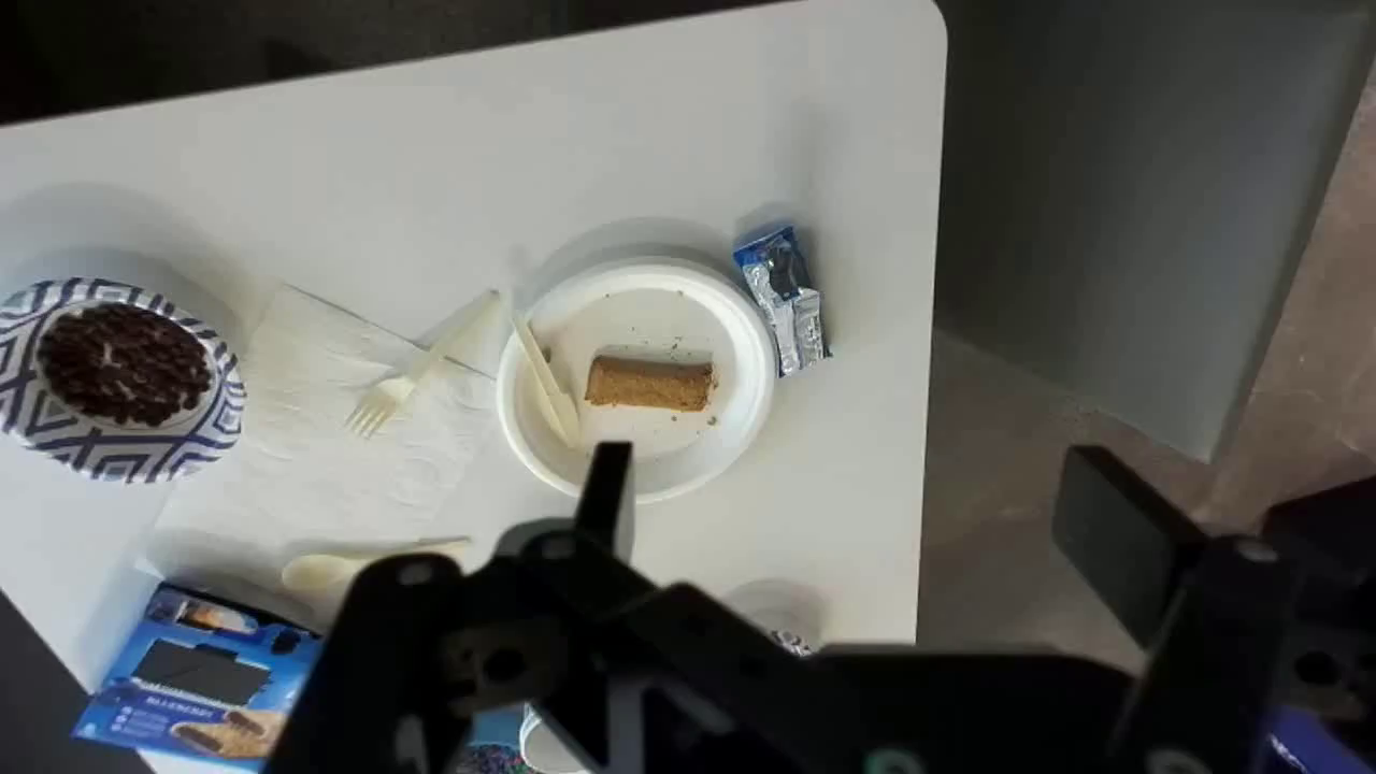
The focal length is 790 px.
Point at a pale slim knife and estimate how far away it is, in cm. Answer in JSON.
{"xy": [545, 382], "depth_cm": 59.3}
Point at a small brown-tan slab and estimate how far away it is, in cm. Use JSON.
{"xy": [650, 384], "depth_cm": 61.7}
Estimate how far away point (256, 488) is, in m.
0.605
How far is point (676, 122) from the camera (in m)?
0.532
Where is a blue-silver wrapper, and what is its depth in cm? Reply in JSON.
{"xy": [783, 297], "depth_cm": 59.1}
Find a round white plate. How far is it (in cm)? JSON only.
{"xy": [759, 413], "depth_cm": 65.2}
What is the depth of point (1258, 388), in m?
1.823
